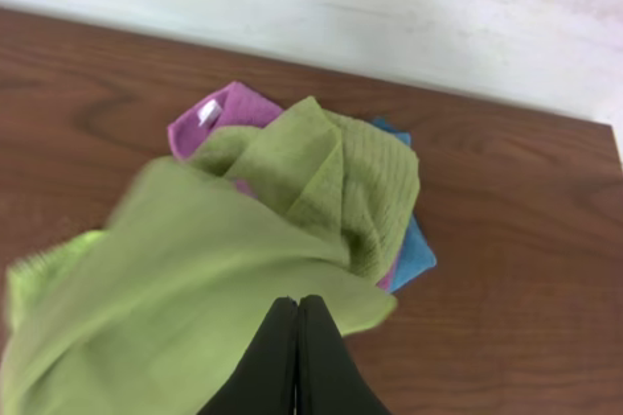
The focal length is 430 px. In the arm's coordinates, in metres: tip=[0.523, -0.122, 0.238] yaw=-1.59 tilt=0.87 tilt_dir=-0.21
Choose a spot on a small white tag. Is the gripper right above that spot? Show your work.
Small white tag: at (210, 110)
Spot straight below the gripper: (223, 357)
Error right in the picture ≈ -0.028 m
Error up in the picture ≈ 0.193 m
Picture right, in the arm's axes = (cos(yaw), sin(yaw)) = (cos(-1.59), sin(-1.59)) = (-0.019, -1.000)
Picture up, in the arm's axes = (-sin(yaw), cos(yaw)) = (1.000, -0.019)
Move = error right × picture right + error up × picture up = -0.028 × (-0.019, -1.000) + 0.193 × (1.000, -0.019) = (0.194, 0.024) m
New position = tip + move = (0.523, -0.122) + (0.194, 0.024) = (0.717, -0.098) m
Distance to move = √(0.194² + 0.024²) = 0.195 m
Lined up (within 0.02 m)? 0.195 ≥ 0.02, so no
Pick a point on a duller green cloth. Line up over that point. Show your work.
Duller green cloth: at (328, 217)
Spot straight below the gripper: (223, 357)
Error right in the picture ≈ 0.058 m
Error up in the picture ≈ 0.086 m
Picture right, in the arm's axes = (cos(yaw), sin(yaw)) = (cos(-1.59), sin(-1.59)) = (-0.019, -1.000)
Picture up, in the arm's axes = (-sin(yaw), cos(yaw)) = (1.000, -0.019)
Move = error right × picture right + error up × picture up = 0.058 × (-0.019, -1.000) + 0.086 × (1.000, -0.019) = (0.085, -0.060) m
New position = tip + move = (0.523, -0.122) + (0.085, -0.060) = (0.608, -0.182) m
Distance to move = √(0.085² + (-0.060)²) = 0.104 m
Already lined up (within 0.02 m)? 0.104 ≥ 0.02, so no
